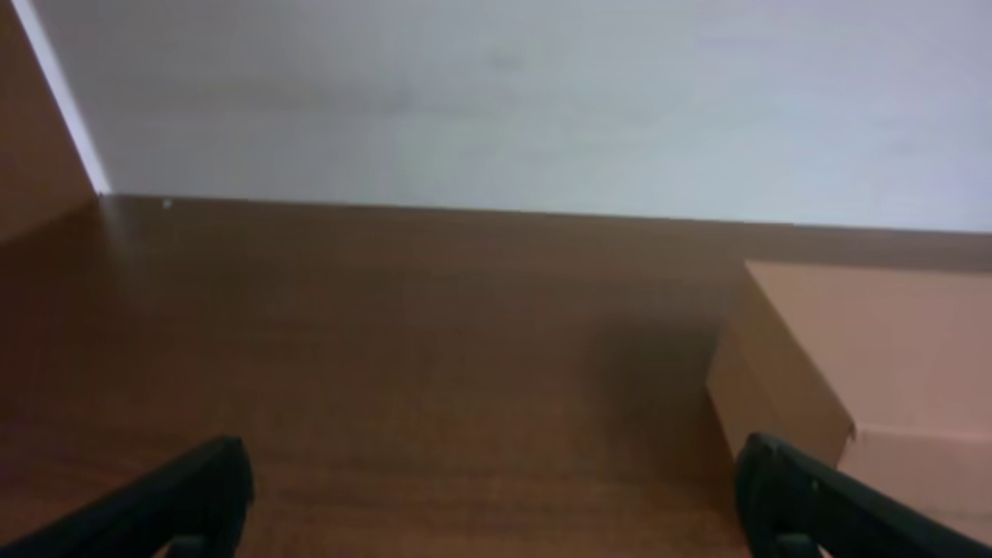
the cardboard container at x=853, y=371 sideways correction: right: 151 mm
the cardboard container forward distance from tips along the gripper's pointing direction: 103 mm
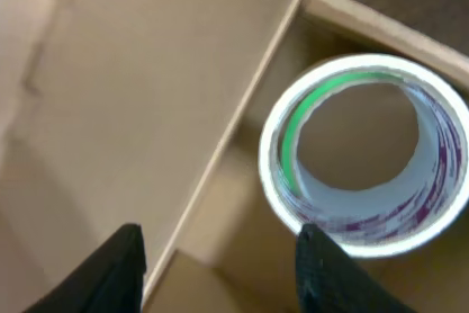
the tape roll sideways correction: right: 68 mm
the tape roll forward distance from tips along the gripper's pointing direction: 83 mm
